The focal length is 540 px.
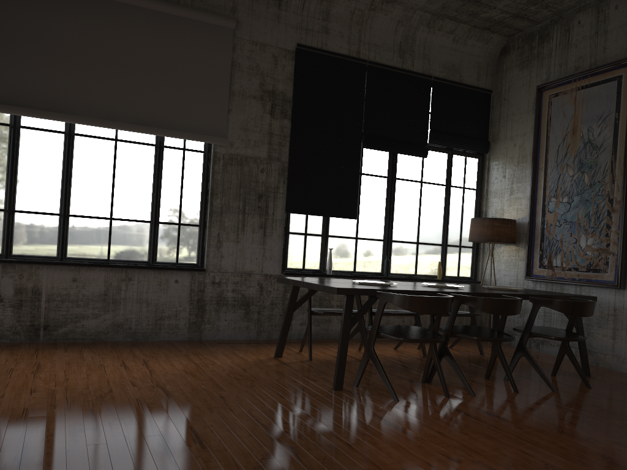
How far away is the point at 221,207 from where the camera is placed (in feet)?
25.0

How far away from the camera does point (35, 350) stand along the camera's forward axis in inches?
244

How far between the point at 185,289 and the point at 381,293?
326cm

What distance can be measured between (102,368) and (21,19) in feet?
14.1

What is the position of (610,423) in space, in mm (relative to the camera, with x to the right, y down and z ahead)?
(2597, 1495, 4751)

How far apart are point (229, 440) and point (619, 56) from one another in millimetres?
7309

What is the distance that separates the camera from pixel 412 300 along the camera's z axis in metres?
5.01

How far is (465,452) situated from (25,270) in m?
5.51

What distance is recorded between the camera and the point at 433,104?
9.15m

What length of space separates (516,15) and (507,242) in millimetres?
3582

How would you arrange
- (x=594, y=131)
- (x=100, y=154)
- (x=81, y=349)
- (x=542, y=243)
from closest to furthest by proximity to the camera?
1. (x=81, y=349)
2. (x=100, y=154)
3. (x=594, y=131)
4. (x=542, y=243)

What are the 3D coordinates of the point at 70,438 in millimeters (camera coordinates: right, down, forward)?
(-1602, 1225, 3572)

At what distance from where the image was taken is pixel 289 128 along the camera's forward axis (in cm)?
804

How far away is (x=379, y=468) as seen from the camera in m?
3.40

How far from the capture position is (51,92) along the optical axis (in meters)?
6.66

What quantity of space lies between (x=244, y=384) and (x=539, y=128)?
6377 millimetres

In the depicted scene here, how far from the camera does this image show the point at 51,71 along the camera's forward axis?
665 cm

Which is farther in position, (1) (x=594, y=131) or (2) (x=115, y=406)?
(1) (x=594, y=131)

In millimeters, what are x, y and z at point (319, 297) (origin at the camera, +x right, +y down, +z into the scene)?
(89, 694, 8323)

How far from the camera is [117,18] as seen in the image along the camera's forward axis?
6932mm

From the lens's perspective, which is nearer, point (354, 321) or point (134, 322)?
point (354, 321)

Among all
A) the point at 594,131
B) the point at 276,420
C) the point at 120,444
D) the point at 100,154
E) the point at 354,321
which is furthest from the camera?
the point at 594,131

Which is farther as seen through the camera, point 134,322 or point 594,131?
point 594,131
